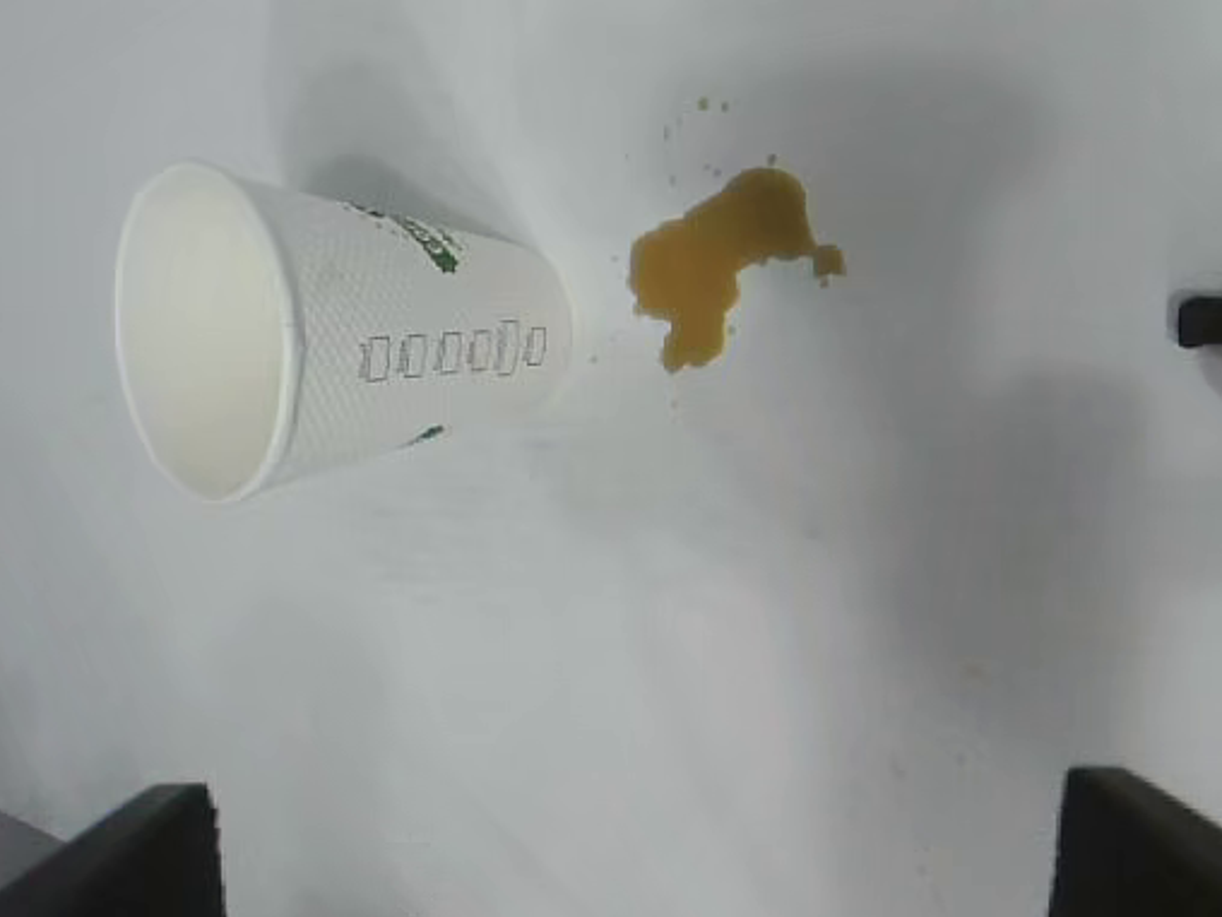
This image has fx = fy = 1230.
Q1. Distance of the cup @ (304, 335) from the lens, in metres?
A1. 0.296 metres.

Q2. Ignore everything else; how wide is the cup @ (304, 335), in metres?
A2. 0.074 metres.

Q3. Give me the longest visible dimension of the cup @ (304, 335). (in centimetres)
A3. 12.2 centimetres.

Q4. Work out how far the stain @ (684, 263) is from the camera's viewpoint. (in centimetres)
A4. 35.8 centimetres.

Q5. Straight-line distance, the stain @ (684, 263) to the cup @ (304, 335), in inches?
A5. 4.6 inches.

